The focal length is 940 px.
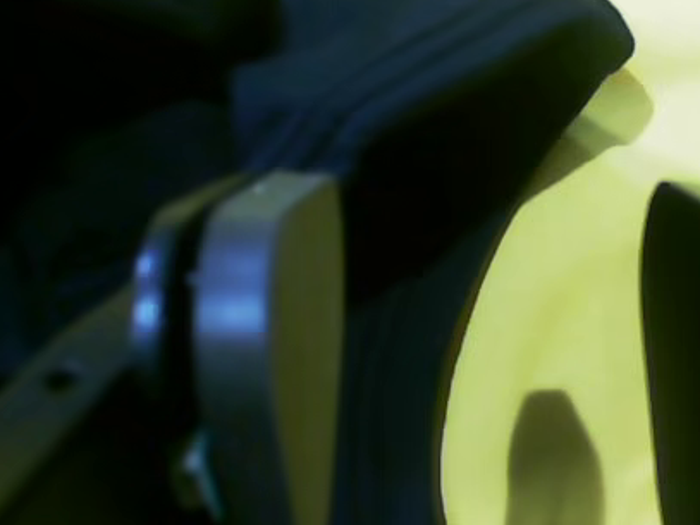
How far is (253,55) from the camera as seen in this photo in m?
0.221

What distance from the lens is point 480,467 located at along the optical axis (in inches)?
9.51

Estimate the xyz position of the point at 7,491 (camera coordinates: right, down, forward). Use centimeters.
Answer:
(-2.4, 1.6, 7.1)

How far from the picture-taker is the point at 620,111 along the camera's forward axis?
242 millimetres

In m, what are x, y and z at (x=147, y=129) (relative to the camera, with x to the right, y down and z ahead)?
(-0.045, -0.030, 0.225)

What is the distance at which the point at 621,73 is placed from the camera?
9.56 inches

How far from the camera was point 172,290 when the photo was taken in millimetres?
89

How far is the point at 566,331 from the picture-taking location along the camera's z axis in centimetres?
24.0

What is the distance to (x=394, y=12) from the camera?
218 mm

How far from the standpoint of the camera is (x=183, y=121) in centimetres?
22.3

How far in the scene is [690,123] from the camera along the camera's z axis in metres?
0.237
